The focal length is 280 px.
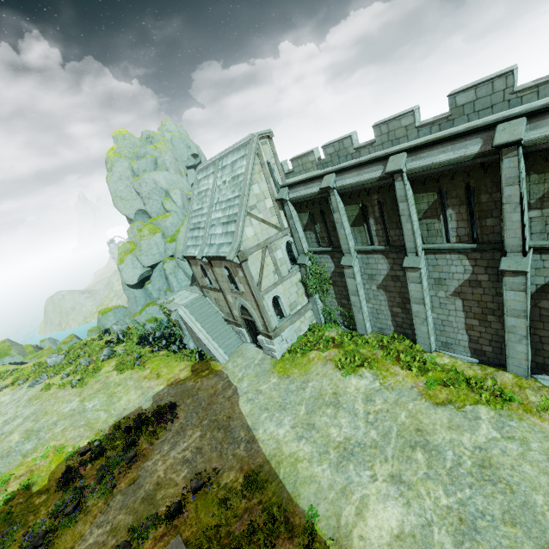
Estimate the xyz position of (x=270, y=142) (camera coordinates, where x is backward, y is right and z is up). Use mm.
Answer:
(-17169, -239, 8242)

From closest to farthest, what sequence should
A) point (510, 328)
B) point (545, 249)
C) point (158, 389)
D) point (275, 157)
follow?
point (545, 249), point (510, 328), point (275, 157), point (158, 389)

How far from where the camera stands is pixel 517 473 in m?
8.53

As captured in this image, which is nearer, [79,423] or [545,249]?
[545,249]

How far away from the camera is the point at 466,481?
877 centimetres

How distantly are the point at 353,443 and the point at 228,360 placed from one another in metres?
11.0

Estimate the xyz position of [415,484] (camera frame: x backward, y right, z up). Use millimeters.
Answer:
(-9189, 4695, -6988)

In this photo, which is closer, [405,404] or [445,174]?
[445,174]

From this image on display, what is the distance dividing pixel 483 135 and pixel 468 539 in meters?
12.3

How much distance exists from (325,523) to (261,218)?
47.2 ft

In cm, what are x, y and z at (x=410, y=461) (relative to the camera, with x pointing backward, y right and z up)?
(-985, 485, -669)

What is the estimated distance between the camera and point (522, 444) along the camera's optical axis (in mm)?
9259

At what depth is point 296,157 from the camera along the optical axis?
66.5ft

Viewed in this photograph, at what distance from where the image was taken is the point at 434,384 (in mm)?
12180

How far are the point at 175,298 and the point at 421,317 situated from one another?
67.4 feet

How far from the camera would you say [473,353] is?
1301cm

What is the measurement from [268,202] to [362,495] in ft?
48.9

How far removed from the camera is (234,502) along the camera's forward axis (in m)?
10.7

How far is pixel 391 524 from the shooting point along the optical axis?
27.8 feet

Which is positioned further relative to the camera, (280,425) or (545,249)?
(280,425)

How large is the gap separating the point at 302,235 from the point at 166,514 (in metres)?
15.4

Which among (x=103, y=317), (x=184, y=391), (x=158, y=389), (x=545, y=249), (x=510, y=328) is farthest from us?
(x=103, y=317)

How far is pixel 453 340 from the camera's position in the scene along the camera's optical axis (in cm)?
1348
